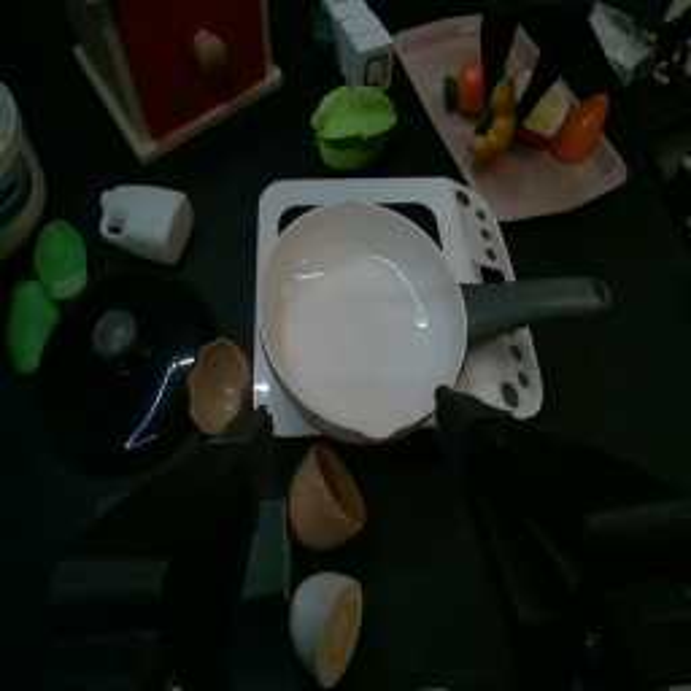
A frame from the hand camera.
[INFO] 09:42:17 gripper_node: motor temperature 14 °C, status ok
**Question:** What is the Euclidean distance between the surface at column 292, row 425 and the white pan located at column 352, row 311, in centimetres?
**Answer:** Best guess: 6.7 centimeters.

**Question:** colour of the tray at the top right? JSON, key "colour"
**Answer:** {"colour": "pink"}

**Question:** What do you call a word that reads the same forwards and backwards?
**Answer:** It's called a palindrome.

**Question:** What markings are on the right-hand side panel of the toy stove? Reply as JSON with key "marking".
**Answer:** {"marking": "dark round spots"}

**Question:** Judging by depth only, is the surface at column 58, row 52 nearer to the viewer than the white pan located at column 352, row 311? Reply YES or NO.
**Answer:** NO

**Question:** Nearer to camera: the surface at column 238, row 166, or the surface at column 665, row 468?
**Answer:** The surface at column 665, row 468, by the look of it.

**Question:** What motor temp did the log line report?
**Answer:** 14 °C

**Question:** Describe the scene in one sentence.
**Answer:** A toy kitchen setup on a dark surface, with a pan on a toy stove, a dark lid, eggshell pieces, a pink tray of play food and dark gripper parts in view.

